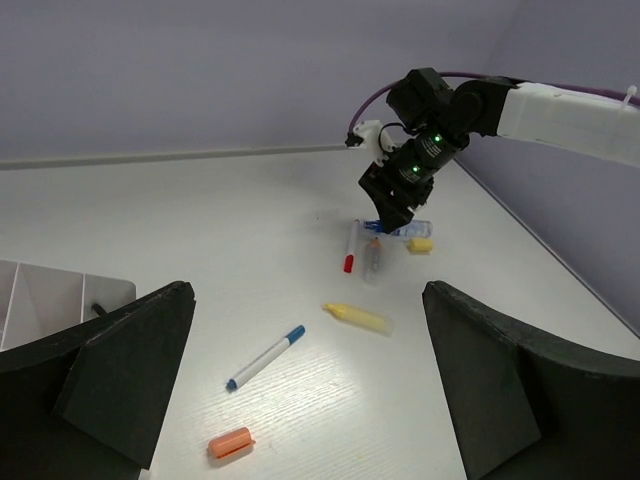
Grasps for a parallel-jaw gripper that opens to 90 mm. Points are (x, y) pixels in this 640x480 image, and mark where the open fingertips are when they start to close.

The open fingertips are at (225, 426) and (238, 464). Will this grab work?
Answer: Yes

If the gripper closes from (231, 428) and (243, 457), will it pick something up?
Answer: Yes

